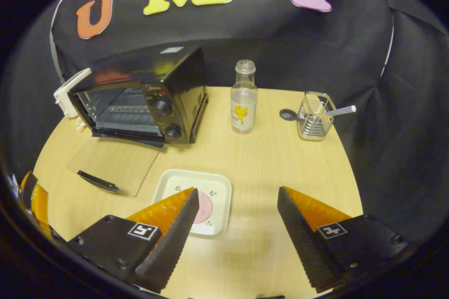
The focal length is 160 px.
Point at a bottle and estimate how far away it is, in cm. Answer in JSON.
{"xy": [243, 102], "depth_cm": 34.1}
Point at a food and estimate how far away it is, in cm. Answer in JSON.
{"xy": [203, 210], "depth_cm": 26.4}
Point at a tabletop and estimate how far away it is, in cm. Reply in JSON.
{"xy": [264, 165], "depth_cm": 34.3}
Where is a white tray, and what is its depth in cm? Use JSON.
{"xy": [214, 185], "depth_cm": 30.5}
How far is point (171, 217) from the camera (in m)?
0.087
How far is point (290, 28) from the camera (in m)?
0.464
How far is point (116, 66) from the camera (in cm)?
32.8
